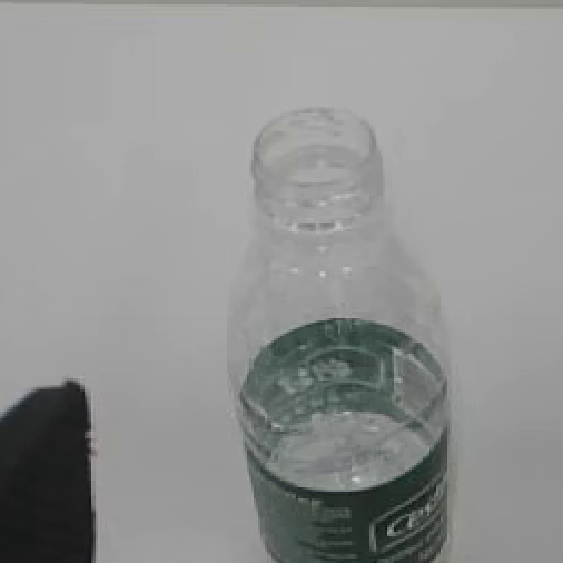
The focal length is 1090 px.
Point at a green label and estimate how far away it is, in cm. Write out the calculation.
Location: (348, 541)
Edge pixels: (260, 525), (446, 508)
Apparent span = √((446 - 260)² + (525 - 508)²) = 187 px
Actual span ≈ 5.3 cm
Distance = focal length · actual span / apparent span = 1090 · 5.3 / 187 = 30.9 cm
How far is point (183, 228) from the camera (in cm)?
46.9
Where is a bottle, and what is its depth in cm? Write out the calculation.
Location: (337, 352)
Edge pixels: (230, 362), (446, 362)
Apparent span = 446 - 230 = 216 px
Actual span ≈ 5.7 cm
Distance = focal length · actual span / apparent span = 1090 · 5.7 / 216 = 28.8 cm
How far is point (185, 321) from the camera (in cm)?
43.0
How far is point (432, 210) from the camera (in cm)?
46.7
